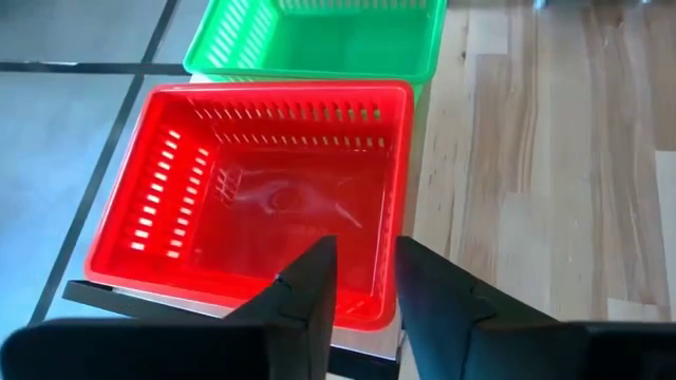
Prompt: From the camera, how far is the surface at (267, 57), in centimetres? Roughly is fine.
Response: Around 46 cm.

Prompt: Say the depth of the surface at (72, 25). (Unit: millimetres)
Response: The depth is 2071 mm.

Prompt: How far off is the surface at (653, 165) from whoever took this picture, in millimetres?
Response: Around 322 mm.

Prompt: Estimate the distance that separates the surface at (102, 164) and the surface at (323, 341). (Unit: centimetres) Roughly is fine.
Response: 199 cm or so.

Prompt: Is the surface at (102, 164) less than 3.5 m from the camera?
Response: yes

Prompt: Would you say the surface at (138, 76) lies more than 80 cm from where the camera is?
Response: yes

